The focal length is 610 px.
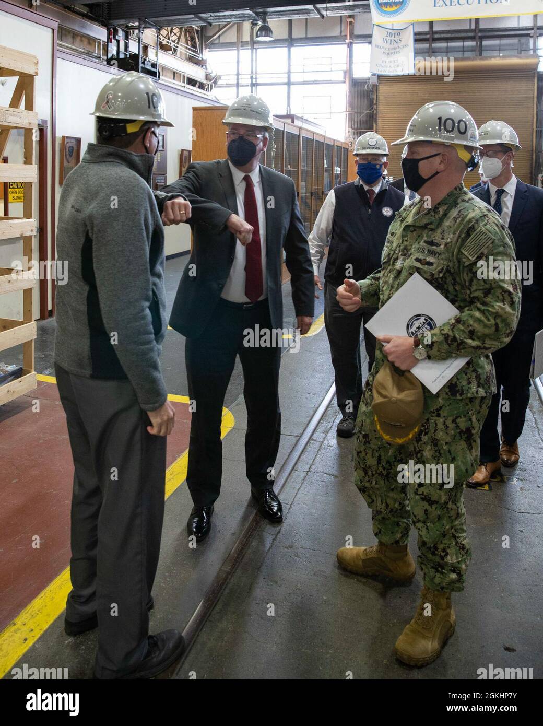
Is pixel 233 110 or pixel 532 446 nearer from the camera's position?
pixel 233 110

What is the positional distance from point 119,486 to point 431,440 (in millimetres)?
1181

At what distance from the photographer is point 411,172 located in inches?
93.4

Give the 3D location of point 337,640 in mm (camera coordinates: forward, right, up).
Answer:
(2539, 276, -1161)

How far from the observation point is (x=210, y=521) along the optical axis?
11.0 ft

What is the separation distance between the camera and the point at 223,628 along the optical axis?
2586 millimetres

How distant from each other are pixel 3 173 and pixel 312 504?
10.5 ft

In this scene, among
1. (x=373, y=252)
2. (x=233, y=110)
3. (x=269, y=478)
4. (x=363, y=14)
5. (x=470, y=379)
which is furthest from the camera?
(x=363, y=14)

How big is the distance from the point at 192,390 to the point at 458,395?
4.74ft

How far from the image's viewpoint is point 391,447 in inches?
101

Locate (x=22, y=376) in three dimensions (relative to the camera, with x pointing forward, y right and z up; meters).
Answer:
(5.02, -2.06, -0.11)

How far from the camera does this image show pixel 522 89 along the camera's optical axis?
962cm

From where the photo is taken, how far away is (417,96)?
32.6 ft

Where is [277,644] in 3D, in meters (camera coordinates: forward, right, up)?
(2.51, 0.02, -1.16)

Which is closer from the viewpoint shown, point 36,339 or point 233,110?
point 233,110

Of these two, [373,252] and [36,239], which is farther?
[36,239]

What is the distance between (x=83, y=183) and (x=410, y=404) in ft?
4.51

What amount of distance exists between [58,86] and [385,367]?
7.70 m

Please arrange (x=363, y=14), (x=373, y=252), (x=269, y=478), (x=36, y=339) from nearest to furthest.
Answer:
(x=269, y=478), (x=373, y=252), (x=36, y=339), (x=363, y=14)

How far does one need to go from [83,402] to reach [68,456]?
225 cm

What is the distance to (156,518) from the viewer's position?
2234mm

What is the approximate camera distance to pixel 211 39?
20688 mm

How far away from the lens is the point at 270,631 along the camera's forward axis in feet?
8.48
